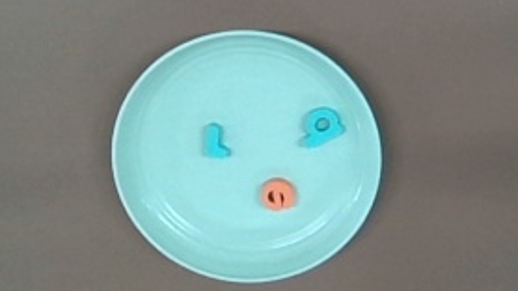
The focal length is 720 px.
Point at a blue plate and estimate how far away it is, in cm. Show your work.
Position in the image: (245, 144)
Edges: (112, 155), (381, 155)
Size in the image = 381 − 112 = 269 px
Real size ≈ 19.8 cm
Distance from the camera = focal length × real size ÷ size in the image = 720 × 19.8 ÷ 269 = 53.0 cm
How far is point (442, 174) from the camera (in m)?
0.560
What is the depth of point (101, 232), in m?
0.580
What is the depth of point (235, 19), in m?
0.526
